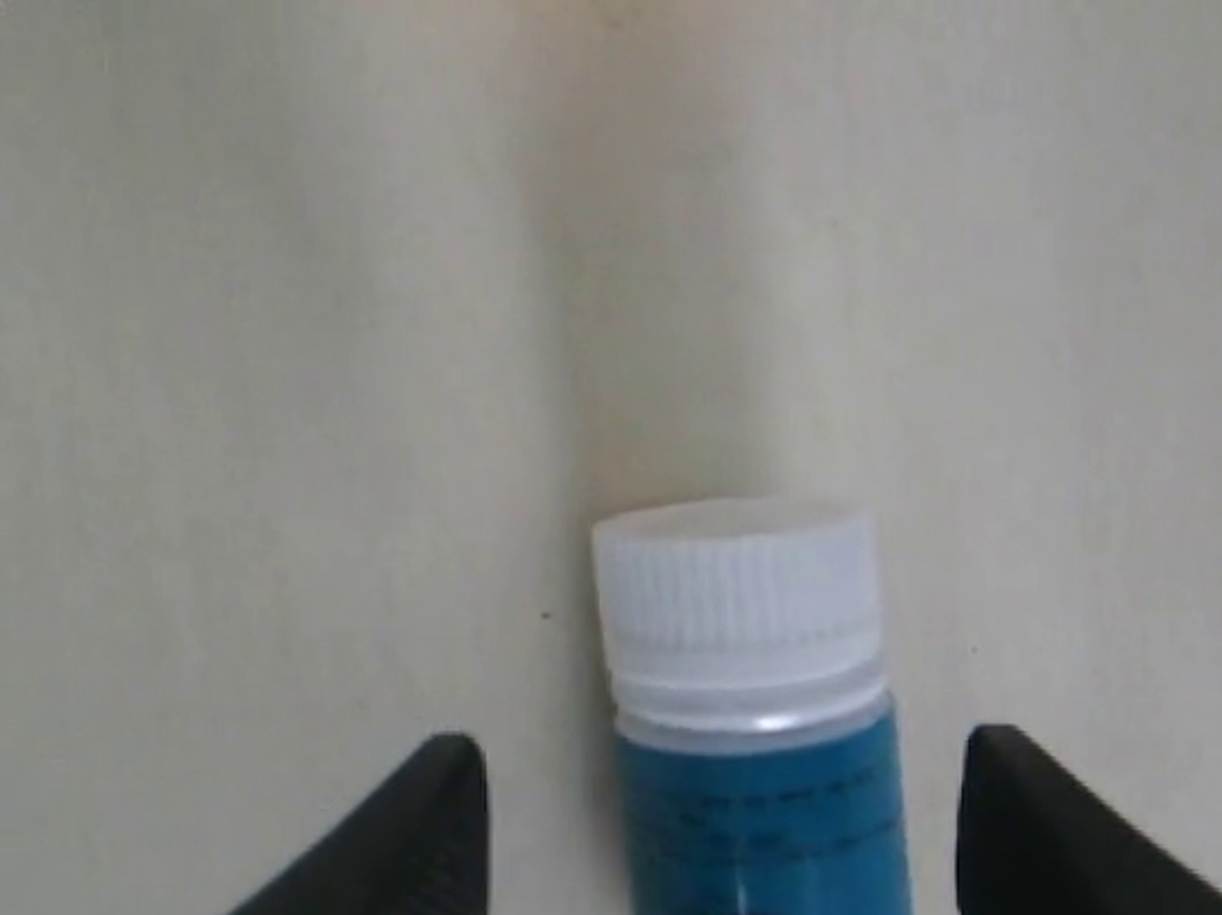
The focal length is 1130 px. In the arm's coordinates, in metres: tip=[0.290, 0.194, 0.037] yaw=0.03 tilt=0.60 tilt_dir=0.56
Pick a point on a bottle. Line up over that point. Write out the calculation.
Bottle: at (762, 879)
Where the gripper would land: (649, 762)
Gap right in the image ≈ 0.010 m
Gap up in the image ≈ -0.013 m
Image right, in the arm's axes = (cos(yaw), sin(yaw)) = (cos(0.03), sin(0.03)) = (1.000, 0.030)
Image up, in the arm's axes = (-sin(yaw), cos(yaw)) = (-0.030, 1.000)
Move = gap right · image right + gap up · image up = 0.010 · (1.000, 0.030) + (-0.013) · (-0.030, 1.000) = (0.010, -0.013) m
Target = tip + move = (0.290, 0.194) + (0.010, -0.013) = (0.300, 0.181) m
Distance to move = √(0.010² + (-0.013)²) = 0.016 m
Lined up to begin with (within 0.02 m)? 0.016 < 0.02, so yes
